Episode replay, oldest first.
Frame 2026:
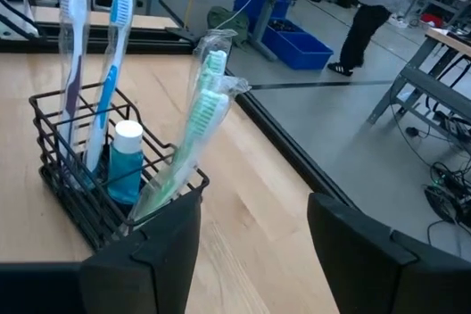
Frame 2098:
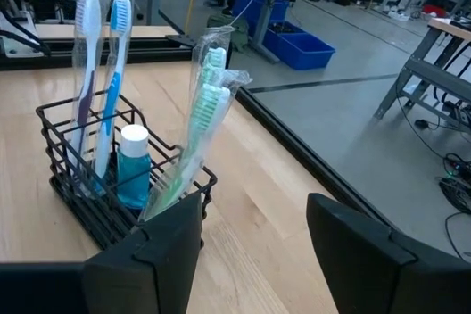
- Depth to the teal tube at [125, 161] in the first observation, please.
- I'd estimate 25.0 centimeters.
